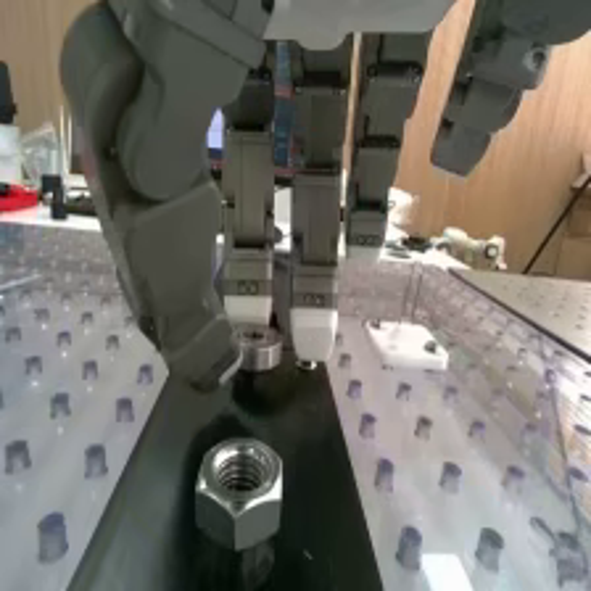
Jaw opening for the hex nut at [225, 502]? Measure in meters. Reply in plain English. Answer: The breadth of the hex nut at [225, 502] is about 0.018 meters.
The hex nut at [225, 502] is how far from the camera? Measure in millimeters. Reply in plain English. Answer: The distance between the lens and the hex nut at [225, 502] is 73 millimeters.
